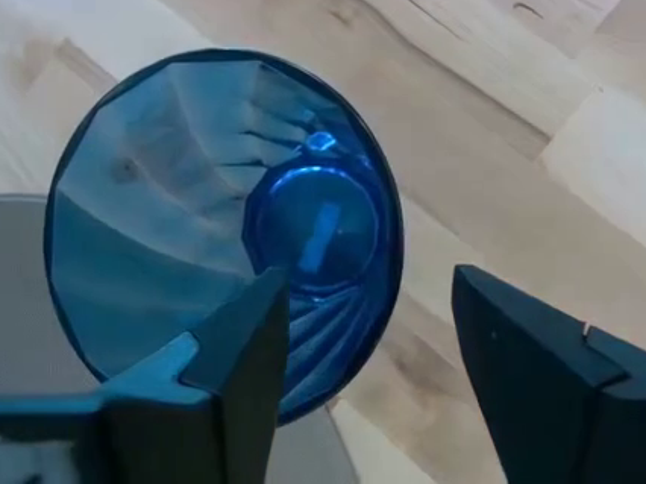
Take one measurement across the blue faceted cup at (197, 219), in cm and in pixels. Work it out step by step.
Real size ≈ 8.7 cm
Opposite edges: (52, 184), (401, 269)
Size in the image = √((401 − 52)² + (269 − 184)²) = 359 px
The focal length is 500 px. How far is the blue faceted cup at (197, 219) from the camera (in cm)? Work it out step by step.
Distance from the camera = focal length × real size / size in the image = 500 × 8.7 / 359 = 12.1 cm
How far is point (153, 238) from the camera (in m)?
0.13
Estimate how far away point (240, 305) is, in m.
0.08
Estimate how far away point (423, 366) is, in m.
0.22
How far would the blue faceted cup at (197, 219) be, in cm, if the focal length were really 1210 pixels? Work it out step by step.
Distance from the camera = focal length × real size / size in the image = 1210 × 8.7 / 359 = 29.3 cm
